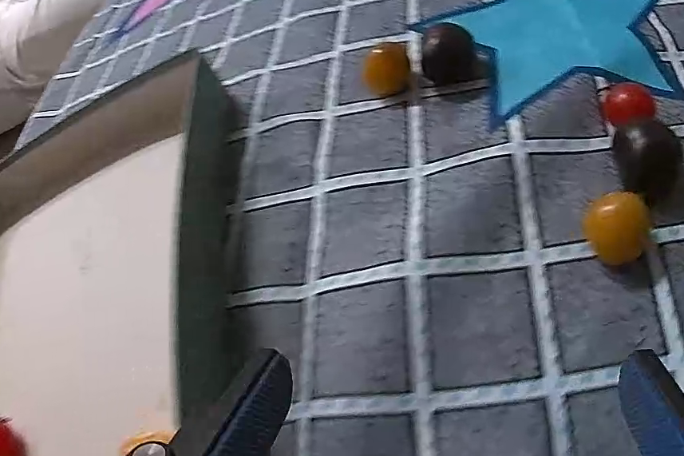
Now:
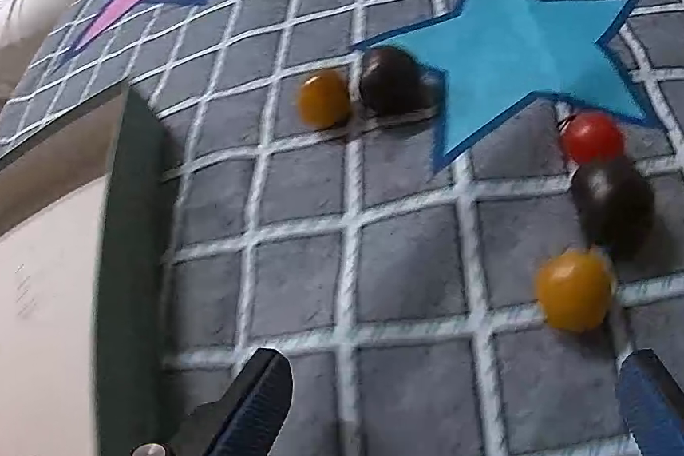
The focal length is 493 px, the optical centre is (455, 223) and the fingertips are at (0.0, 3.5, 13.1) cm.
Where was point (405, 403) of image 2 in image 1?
[468, 326]
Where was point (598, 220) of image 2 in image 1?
[635, 173]
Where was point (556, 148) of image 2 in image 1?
[596, 114]
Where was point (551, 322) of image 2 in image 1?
[597, 255]
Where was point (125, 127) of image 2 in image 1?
[199, 89]
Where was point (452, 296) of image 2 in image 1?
[509, 236]
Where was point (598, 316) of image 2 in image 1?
[637, 251]
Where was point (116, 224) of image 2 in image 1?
[192, 175]
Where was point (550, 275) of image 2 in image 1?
[596, 211]
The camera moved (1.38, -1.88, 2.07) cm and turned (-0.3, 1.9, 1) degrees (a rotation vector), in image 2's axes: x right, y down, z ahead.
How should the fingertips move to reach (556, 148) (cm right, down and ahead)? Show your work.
In image 1: (596, 114)
Lens distortion: too large to triangulate
Estimated depth ≈ 16.7 cm
Right of the camera = (x - centre x) × depth / focal length = (556 - 455) × 16.7 / 493 = 3.4 cm
Down from the camera = (y - centre y) × depth / focal length = (148 - 223) × 16.7 / 493 = -2.5 cm
From the fingertips = (right, down, depth) - fingertips = (3.4, -2.5, 16.7) - (0.0, 3.5, 13.1) = (3.4, -6.0, 3.6) cm
Between the fingers? no
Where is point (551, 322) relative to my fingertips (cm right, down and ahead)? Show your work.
In image 1: (597, 255)
Lens distortion: small
Without the rotation = (597, 255) rotated by (0.3, -1.9, -1) degrees = (580, 250)
Shift in y = 250 - 322 = -72 px
Pixels from centre = 250 - 223 = 27 px
Depth = (focal length × move down - pixels from centre × move ahead) / shift = (493 × (-1.88) - 27 × 2.07) / (-72) = (-926.84 - 55.89) / (-72) = -982.73 / (-72) = 13.6 cm
Right of the camera = (x - centre x) × depth / focal length = (551 - 455) × 13.6 / 493 = 2.6 cm
Down from the camera = (y - centre y) × depth / focal length = (322 - 223) × 13.6 / 493 = 2.7 cm
From the fingertips = (right, down, depth) - fingertips = (2.6, 2.7, 13.6) - (0.0, 3.5, 13.1) = (2.6, -0.8, 0.5) cm
Between the fingers? maybe
